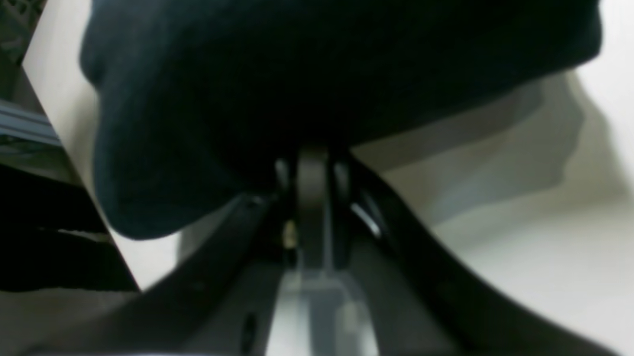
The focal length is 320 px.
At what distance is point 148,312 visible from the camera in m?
0.052

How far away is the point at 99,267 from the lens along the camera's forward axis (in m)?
0.895

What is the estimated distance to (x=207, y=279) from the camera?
60mm

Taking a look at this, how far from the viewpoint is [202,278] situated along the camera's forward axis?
61 millimetres

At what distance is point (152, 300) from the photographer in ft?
0.180

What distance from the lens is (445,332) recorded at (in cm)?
4.9
